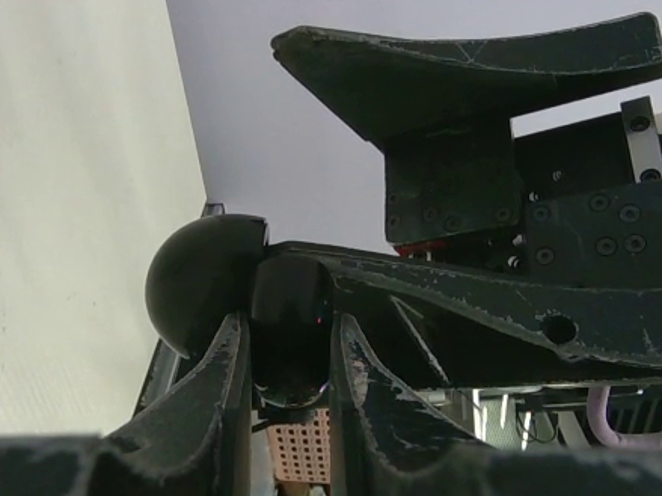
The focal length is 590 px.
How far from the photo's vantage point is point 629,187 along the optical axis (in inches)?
7.32

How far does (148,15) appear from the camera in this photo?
0.56m

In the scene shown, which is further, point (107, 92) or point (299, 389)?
point (107, 92)

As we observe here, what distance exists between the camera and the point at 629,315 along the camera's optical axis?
0.16 metres

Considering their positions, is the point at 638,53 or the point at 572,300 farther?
the point at 638,53

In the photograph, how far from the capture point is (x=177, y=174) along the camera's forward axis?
0.62 m

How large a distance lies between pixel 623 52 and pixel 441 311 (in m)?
0.10

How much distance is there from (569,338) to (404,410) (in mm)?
89

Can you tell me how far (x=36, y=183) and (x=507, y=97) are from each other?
10.23 inches

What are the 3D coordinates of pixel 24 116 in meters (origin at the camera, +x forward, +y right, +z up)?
(0.315, -0.169, 0.073)

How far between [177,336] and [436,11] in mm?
649

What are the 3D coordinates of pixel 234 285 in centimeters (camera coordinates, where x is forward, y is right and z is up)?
(14.2, -2.3, -0.9)

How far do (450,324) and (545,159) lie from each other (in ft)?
0.26

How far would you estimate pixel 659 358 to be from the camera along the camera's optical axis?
15.4 centimetres

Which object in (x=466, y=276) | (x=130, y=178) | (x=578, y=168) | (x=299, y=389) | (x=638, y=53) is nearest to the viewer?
(x=299, y=389)

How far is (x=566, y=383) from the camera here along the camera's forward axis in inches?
6.83

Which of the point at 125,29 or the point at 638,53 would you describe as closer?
the point at 638,53

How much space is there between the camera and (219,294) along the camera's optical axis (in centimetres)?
14.3

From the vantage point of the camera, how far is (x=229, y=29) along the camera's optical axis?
27.77 inches

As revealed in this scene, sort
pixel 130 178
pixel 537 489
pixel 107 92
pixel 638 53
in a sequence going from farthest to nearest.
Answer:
pixel 130 178
pixel 107 92
pixel 638 53
pixel 537 489

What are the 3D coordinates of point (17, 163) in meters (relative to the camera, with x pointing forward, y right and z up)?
(0.304, -0.167, 0.045)

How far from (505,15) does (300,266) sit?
0.67 meters

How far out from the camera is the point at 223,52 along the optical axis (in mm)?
720
